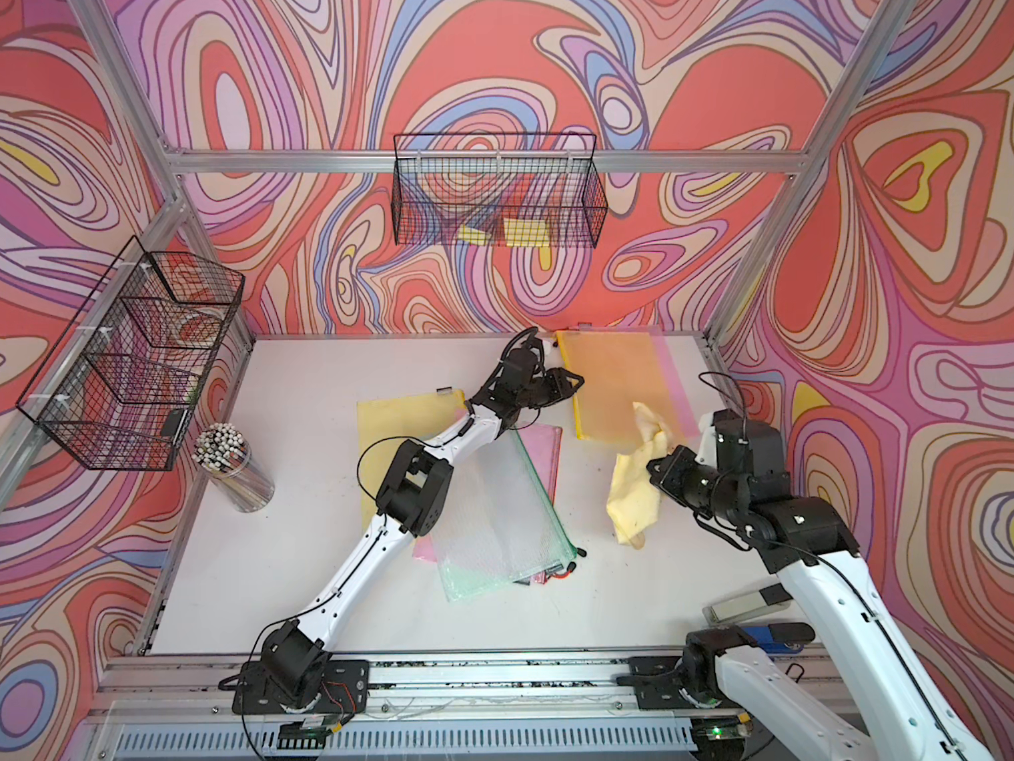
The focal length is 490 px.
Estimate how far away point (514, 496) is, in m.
0.942
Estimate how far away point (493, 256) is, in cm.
110.5
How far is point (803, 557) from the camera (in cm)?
47.4
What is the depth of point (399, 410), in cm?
108.1
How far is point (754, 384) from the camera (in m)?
1.112
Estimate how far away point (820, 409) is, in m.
0.935
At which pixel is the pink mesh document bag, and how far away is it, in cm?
(690, 420), 107.6 cm
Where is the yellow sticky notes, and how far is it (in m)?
(520, 234), 0.845 m
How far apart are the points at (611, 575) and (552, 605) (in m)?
0.121
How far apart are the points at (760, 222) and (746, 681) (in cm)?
87.8
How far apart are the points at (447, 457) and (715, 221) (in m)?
0.773
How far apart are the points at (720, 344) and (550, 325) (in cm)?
44.8
